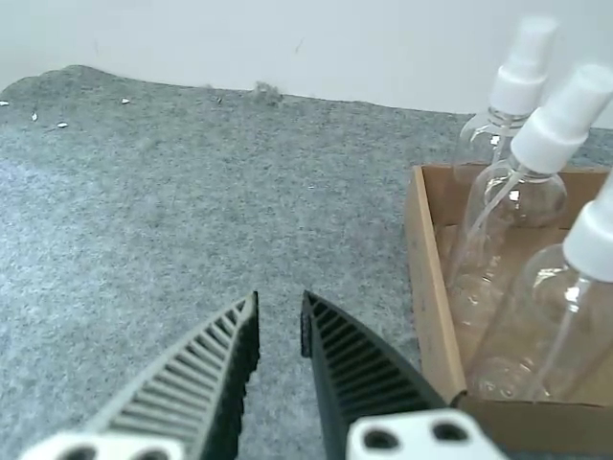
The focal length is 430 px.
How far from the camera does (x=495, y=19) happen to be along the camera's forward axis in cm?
39.0

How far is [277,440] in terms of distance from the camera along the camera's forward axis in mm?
218

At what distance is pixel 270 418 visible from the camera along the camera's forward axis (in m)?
0.225

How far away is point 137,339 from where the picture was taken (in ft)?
0.802
